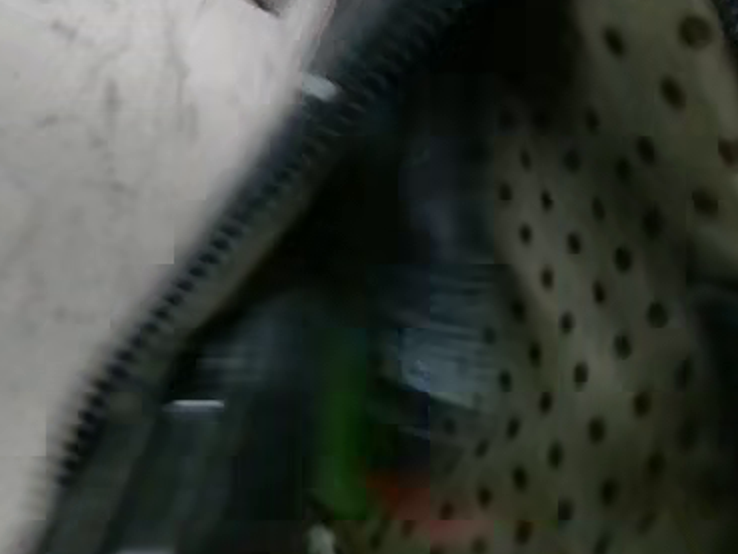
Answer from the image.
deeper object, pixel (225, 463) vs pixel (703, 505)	Pixel (703, 505)
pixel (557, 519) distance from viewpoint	112mm
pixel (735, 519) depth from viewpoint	92mm
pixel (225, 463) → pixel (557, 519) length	62mm
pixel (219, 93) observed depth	195mm
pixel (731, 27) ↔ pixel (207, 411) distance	64mm
